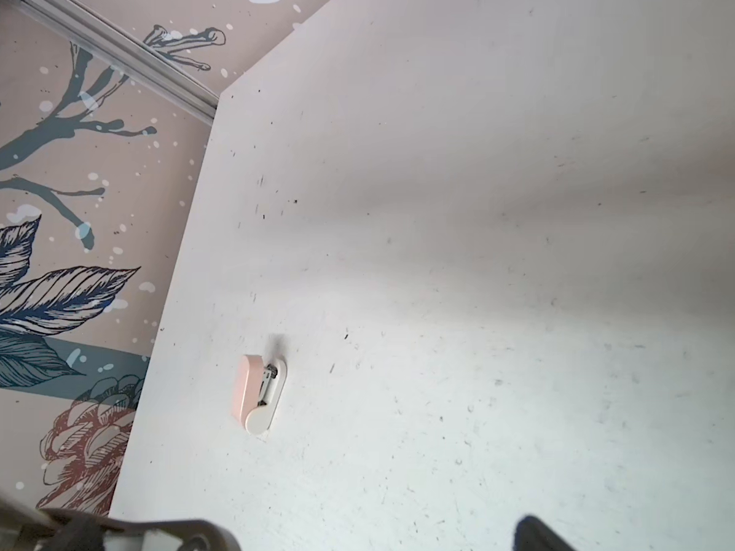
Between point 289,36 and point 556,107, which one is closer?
point 556,107

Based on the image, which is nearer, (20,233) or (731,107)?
(731,107)

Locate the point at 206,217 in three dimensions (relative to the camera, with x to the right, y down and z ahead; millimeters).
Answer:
(-251, -84, 617)

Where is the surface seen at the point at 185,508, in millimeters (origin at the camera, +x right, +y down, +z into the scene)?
(-203, 243, 423)

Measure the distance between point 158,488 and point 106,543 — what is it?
0.470 metres

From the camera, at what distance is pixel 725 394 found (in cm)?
18.4

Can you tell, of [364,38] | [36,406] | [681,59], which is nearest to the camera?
[681,59]

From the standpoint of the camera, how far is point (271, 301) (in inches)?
16.71

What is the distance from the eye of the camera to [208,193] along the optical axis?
0.640 m

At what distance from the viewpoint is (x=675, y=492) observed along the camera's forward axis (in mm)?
183

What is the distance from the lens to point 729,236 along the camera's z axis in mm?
201

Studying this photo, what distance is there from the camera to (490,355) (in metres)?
0.253

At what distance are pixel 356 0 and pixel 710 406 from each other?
476mm

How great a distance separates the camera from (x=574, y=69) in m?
0.275

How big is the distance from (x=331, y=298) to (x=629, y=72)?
9.29 inches

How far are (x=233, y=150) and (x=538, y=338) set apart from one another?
0.523m

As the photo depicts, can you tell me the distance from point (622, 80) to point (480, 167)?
3.24 inches

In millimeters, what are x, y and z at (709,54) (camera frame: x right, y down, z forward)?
(159, -97, 229)

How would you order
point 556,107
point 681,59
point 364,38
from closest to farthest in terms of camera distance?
point 681,59 < point 556,107 < point 364,38

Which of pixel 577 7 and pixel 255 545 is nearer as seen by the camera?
pixel 577 7

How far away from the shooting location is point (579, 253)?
0.239 meters

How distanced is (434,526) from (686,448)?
12.7cm

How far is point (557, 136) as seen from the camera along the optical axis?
268 millimetres
